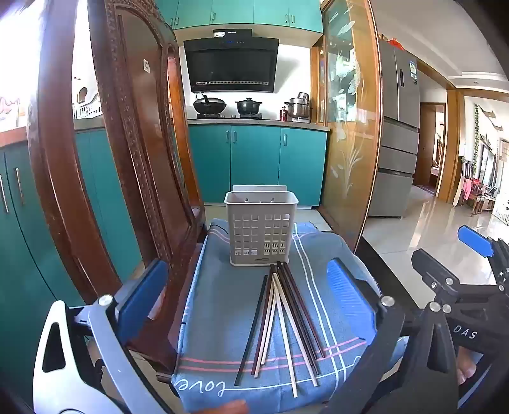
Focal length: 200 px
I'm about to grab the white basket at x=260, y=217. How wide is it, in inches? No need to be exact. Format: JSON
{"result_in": 5}
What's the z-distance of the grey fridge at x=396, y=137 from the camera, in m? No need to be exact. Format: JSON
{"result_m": 1.35}
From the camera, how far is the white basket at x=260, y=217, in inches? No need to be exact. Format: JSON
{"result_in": 15}
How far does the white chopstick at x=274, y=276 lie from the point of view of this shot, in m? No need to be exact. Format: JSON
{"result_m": 0.37}
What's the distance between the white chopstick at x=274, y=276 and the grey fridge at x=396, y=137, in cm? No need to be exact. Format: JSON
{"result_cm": 186}
